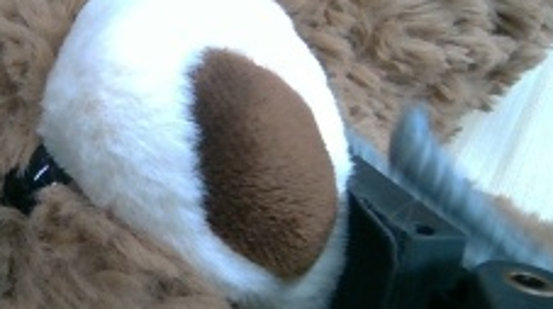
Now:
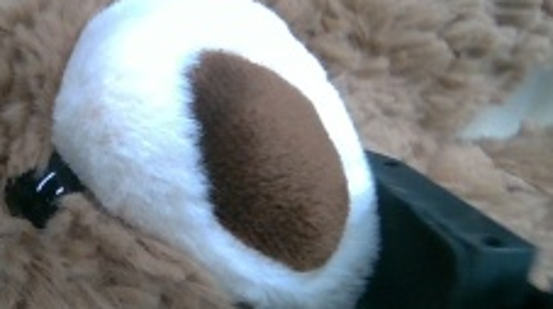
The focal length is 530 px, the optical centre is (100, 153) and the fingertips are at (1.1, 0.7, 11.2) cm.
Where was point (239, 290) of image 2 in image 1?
[224, 292]
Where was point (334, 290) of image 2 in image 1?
[312, 297]
